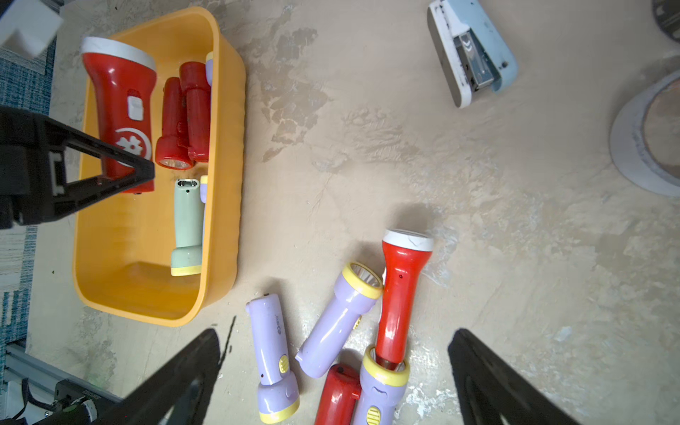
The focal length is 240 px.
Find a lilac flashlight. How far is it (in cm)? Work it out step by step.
Location: (357, 288)
Opposite edges: (302, 369), (370, 269)
Size in the image = √((370 - 302)² + (369 - 269)²) = 121 px
True size ≈ 12.9 cm
Depth = focal length × true size / size in the image = 240 × 12.9 / 121 = 25.6 cm
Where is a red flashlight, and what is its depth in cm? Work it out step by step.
Location: (407, 247)
Opposite edges: (381, 365), (410, 231)
Size in the image = √((410 - 381)² + (365 - 231)²) = 137 px
True size ≈ 12.7 cm
Depth = focal length × true size / size in the image = 240 × 12.7 / 137 = 22.2 cm
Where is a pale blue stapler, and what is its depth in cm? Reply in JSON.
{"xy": [478, 61], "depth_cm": 22.7}
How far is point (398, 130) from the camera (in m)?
0.271
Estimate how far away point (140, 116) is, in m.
0.217
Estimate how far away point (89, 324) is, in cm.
43.6
